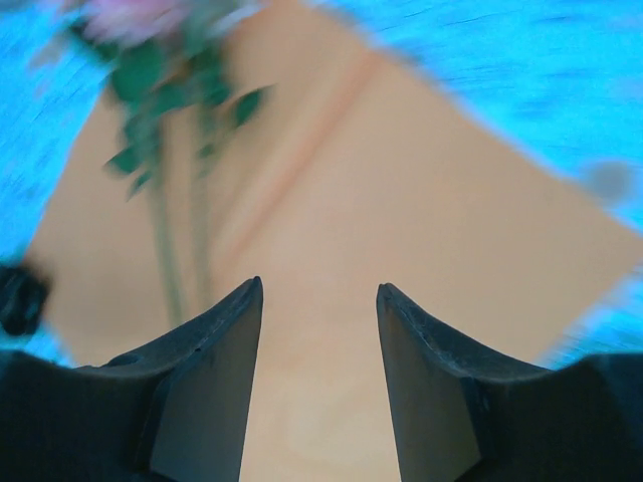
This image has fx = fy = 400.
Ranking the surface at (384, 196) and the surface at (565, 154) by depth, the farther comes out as the surface at (384, 196).
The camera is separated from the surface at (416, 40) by 33 centimetres.
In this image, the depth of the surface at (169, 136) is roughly 45 centimetres.
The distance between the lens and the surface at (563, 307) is 30 centimetres.
